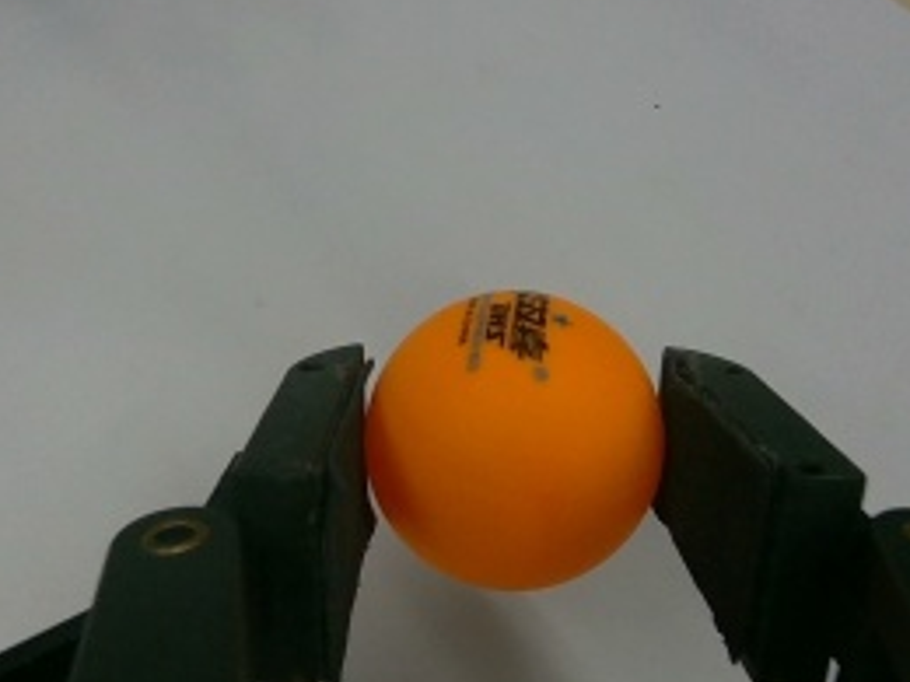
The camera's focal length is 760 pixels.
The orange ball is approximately 0.032 meters in width.
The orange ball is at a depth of 0.073 meters.
